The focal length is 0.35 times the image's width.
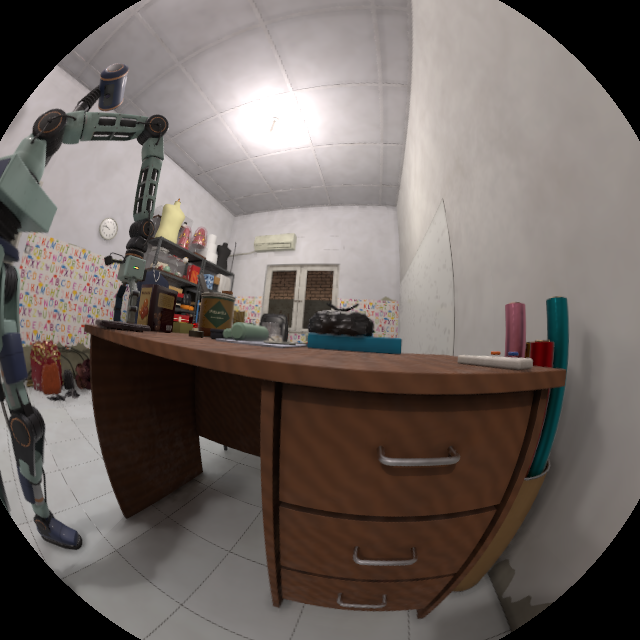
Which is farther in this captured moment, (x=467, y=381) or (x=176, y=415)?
(x=176, y=415)

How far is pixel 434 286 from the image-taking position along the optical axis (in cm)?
162.7

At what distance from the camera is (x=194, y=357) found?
28.5 cm

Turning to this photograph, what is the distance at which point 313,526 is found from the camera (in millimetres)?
249

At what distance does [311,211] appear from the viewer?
13.726 feet

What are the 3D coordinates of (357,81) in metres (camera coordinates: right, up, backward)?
(0.405, 2.577, -1.352)

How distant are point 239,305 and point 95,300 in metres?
2.814

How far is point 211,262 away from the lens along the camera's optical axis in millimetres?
3453

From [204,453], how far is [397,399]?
1.380 metres

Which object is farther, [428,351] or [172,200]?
[172,200]

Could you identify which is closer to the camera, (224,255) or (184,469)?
(184,469)

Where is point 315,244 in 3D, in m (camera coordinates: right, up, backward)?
(-0.087, 1.452, -4.082)

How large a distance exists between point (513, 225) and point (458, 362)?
65.4 cm

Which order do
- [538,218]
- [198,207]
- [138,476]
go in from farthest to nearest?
1. [198,207]
2. [138,476]
3. [538,218]

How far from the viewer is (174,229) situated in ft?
8.251

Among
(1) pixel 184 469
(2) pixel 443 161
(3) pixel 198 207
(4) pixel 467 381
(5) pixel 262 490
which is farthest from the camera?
(3) pixel 198 207

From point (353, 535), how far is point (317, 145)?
3639 millimetres

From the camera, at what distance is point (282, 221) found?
14.094 ft

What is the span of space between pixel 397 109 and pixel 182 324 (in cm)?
384.3

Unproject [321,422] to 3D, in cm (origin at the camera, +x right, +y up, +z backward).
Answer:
(0.2, -13.4, -26.8)

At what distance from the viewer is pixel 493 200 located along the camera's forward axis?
637 millimetres

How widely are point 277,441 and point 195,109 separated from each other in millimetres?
3513

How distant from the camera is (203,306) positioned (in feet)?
2.590
